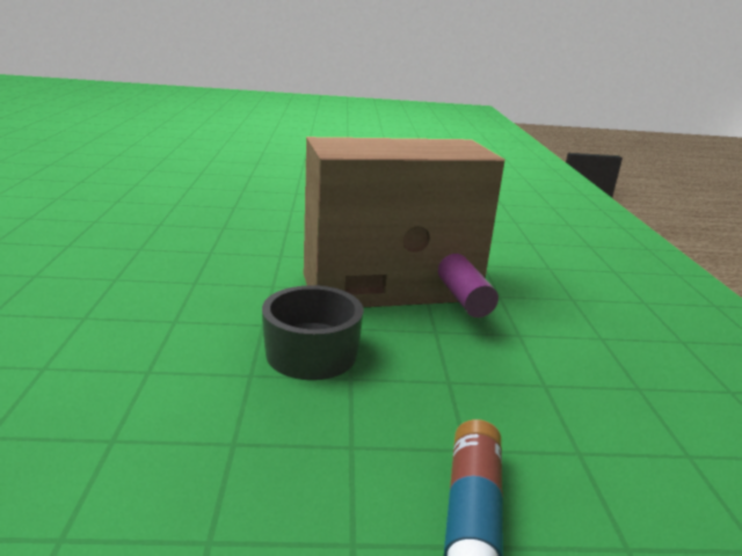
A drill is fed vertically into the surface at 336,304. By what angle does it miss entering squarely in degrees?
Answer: 88
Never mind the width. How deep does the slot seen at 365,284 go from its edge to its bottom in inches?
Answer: 0.3
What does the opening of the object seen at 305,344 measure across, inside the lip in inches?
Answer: 1.4
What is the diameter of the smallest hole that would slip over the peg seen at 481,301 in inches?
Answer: 0.7
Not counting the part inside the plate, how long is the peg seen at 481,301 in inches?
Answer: 1.5
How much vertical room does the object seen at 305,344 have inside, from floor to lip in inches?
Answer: 0.7
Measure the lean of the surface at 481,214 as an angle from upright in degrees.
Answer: 0
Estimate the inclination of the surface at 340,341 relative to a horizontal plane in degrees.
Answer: 88
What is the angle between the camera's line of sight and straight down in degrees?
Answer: 65
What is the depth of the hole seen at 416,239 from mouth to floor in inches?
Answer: 0.2
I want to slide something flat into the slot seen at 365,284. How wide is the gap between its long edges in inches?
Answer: 0.4
